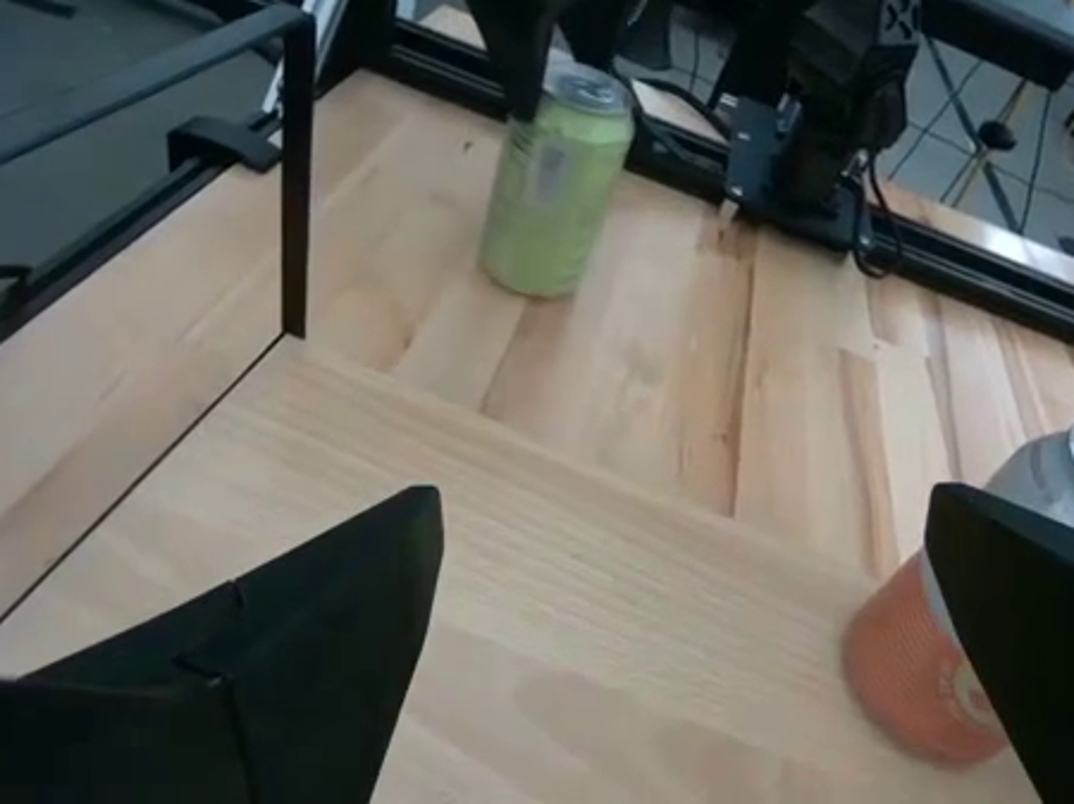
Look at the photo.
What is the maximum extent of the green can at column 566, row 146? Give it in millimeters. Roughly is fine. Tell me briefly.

It comes to about 131 millimetres.

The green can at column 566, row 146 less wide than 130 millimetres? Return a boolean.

true

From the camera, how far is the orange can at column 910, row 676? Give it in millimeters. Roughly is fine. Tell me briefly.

Maybe 266 millimetres.

